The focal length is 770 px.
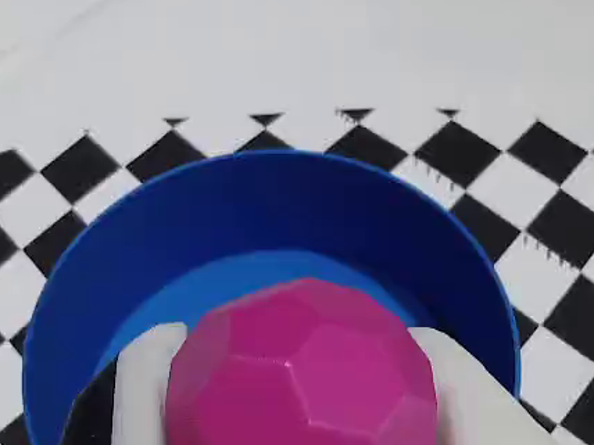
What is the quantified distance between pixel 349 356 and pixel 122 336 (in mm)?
118

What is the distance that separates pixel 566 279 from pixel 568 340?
0.72 inches

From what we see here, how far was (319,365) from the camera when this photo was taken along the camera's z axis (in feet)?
0.28

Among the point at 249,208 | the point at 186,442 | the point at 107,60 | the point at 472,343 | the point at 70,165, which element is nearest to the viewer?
the point at 186,442

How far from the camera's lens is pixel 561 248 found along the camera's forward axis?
7.85 inches

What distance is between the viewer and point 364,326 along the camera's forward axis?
9.1 centimetres

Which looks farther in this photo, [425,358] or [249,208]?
[249,208]

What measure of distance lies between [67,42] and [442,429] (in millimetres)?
219

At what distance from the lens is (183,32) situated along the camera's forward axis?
26.1cm

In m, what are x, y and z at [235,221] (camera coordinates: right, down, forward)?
(-0.016, 0.000, 0.193)

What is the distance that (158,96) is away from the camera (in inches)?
9.53

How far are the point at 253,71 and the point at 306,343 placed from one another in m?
0.17

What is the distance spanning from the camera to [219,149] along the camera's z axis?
22.7cm

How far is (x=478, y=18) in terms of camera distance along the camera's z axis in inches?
10.20

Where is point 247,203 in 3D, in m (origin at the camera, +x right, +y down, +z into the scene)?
(-0.012, -0.005, 0.188)

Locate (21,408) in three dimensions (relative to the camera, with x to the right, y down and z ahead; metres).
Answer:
(-0.072, 0.048, 0.181)

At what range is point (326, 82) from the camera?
9.53 inches

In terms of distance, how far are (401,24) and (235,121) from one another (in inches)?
2.82

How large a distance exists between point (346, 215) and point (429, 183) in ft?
0.13

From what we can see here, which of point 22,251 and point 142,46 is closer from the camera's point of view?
point 22,251

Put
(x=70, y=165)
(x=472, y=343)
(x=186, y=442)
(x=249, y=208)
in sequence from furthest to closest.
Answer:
(x=70, y=165) → (x=249, y=208) → (x=472, y=343) → (x=186, y=442)

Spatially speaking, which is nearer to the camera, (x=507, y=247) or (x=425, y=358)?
(x=425, y=358)

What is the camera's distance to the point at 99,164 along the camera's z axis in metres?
0.23
